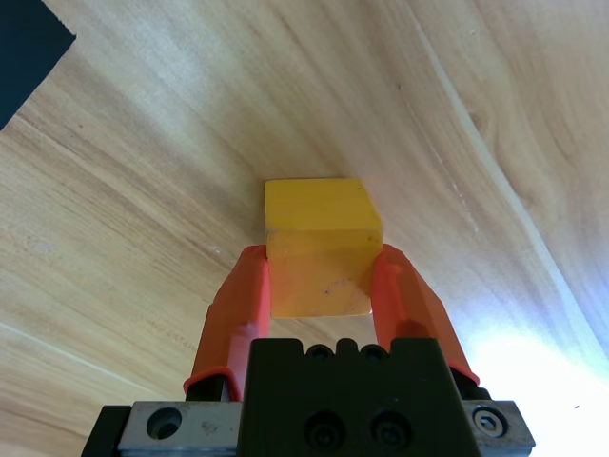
the point at (x=428, y=308) or the yellow cube at (x=319, y=251) in front ... The point at (x=428, y=308).
more remote of the point at (x=305, y=127) and the point at (x=371, y=330) ... The point at (x=371, y=330).
the point at (x=565, y=388) vs the point at (x=149, y=87) nearer ... The point at (x=149, y=87).
deeper of the point at (x=130, y=74) and the point at (x=520, y=187) ... The point at (x=520, y=187).
real distance the point at (x=520, y=187) to the yellow cube at (x=319, y=251) ... 11 centimeters.
